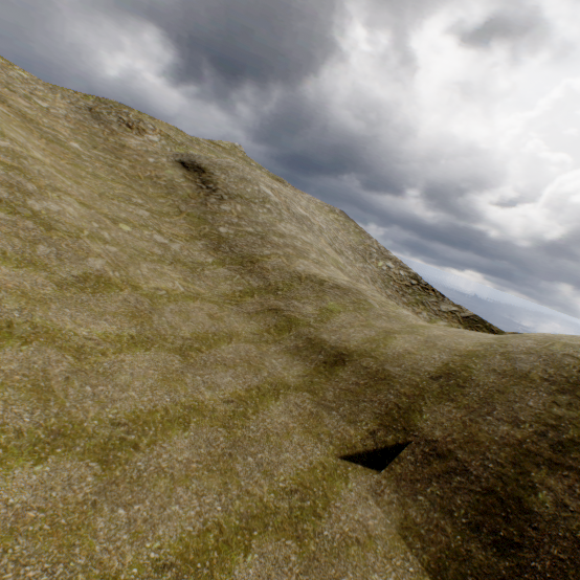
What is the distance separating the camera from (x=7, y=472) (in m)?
5.60

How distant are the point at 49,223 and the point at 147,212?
7846mm

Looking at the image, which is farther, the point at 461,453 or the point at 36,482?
the point at 461,453

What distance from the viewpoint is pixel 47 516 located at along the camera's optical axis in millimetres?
5448

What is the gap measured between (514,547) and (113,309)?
12.4 metres

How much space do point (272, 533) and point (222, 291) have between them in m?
10.8

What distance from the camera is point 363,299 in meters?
18.3

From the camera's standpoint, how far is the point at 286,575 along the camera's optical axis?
625 cm

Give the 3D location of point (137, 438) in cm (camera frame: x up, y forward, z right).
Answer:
(-335, 743, -345)

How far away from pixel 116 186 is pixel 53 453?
18.3m

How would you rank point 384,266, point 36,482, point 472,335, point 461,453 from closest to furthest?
point 36,482
point 461,453
point 472,335
point 384,266

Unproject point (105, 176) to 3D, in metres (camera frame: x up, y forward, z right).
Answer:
(7.22, 21.13, -11.78)

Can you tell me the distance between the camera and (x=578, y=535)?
24.2ft

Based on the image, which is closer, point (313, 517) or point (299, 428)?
point (313, 517)

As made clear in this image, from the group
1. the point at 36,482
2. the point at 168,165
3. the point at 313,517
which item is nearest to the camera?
the point at 36,482

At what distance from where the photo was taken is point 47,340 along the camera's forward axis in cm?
834

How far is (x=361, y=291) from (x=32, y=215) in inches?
626

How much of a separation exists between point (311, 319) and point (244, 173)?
71.1 ft

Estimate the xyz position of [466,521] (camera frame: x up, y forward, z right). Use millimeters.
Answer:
(-5352, 7750, 4059)

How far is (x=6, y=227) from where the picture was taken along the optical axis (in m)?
10.7

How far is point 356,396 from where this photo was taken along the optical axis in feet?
35.3

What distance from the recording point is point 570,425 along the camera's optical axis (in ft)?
30.9
